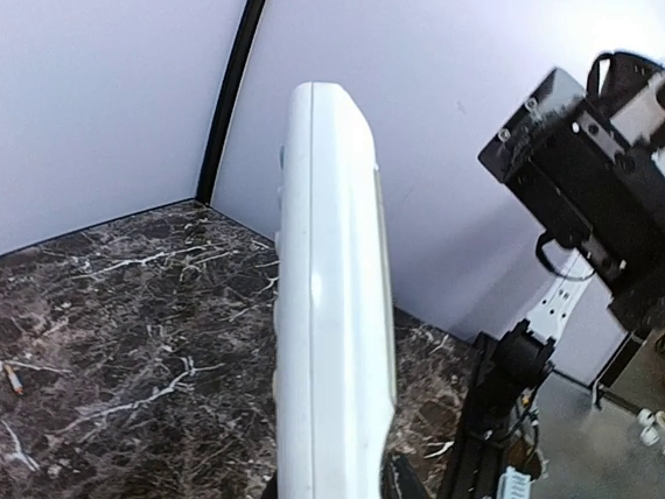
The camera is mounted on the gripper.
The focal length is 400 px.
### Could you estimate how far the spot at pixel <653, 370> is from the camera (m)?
2.736 m.

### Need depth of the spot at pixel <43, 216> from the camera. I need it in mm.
575 mm.

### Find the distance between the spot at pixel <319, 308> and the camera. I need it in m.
0.069 m.

